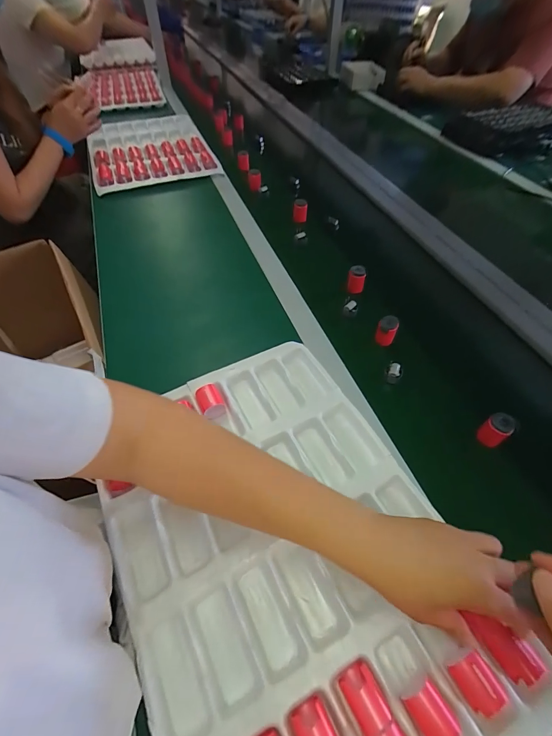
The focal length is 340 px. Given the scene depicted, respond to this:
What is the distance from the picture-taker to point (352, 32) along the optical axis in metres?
1.535

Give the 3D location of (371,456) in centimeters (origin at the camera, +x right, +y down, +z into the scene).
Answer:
(11.4, 10.7, 40.8)

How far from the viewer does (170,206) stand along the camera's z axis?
80.2 centimetres

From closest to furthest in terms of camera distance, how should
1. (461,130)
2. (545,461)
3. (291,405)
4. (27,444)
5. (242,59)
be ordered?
(27,444) → (291,405) → (545,461) → (461,130) → (242,59)

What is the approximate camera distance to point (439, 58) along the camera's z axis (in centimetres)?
132.4

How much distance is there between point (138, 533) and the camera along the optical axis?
370 mm

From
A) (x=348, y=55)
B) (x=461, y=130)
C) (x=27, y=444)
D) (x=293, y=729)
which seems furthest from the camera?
(x=348, y=55)

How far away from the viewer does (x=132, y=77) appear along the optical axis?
139.9 centimetres

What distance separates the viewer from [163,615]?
0.319 metres

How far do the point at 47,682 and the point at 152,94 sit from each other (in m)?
1.599

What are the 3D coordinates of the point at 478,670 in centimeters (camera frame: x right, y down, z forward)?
(16.8, 25.1, 28.1)

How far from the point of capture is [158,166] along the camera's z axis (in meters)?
0.894

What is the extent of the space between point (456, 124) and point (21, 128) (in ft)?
3.865

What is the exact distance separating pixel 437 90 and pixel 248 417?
1.391 meters

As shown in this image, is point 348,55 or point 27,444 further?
point 348,55

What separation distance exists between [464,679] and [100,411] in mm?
369

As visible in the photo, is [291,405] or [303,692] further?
[291,405]

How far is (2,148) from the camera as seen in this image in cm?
73.4

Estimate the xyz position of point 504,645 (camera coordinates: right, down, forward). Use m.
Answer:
(0.201, 0.243, 0.298)

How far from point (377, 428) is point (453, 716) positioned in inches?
10.19

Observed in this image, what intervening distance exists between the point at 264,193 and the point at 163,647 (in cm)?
84.6

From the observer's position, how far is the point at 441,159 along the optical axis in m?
1.103

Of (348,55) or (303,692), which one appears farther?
(348,55)
